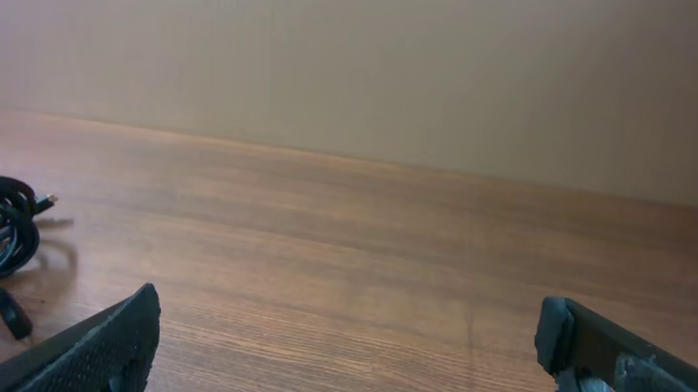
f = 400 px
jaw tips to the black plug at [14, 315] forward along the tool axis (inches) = 5.5
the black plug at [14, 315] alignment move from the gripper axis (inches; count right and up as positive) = (-9.6, -5.6)
